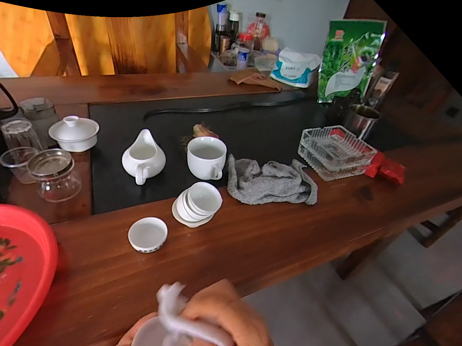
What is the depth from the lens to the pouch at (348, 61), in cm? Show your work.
Edge pixels: (350, 19), (330, 102)
Actual span across the view ~ 28.5 cm
Apparent span = sqrt((350 - 330)**2 + (102 - 19)**2) = 85 px
Focal length ~ 240 px
Depth = focal length * actual span / apparent span = 240 * 28.5 / 85 = 80.5 cm
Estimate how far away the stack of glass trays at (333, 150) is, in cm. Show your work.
Edge pixels: (297, 151), (377, 151)
Actual span across the view ~ 18.7 cm
Apparent span = 377 - 297 = 80 px
Depth = focal length * actual span / apparent span = 240 * 18.7 / 80 = 56.1 cm
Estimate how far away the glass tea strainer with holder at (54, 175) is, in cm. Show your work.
Edge pixels: (46, 149), (63, 201)
Actual span across the view ~ 9.2 cm
Apparent span = sqrt((63 - 46)**2 + (201 - 149)**2) = 55 px
Depth = focal length * actual span / apparent span = 240 * 9.2 / 55 = 40.1 cm
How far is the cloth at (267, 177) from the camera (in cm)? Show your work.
Edge pixels: (227, 179), (317, 186)
Actual span across the view ~ 18.4 cm
Apparent span = sqrt((317 - 227)**2 + (186 - 179)**2) = 90 px
Depth = focal length * actual span / apparent span = 240 * 18.4 / 90 = 49.1 cm
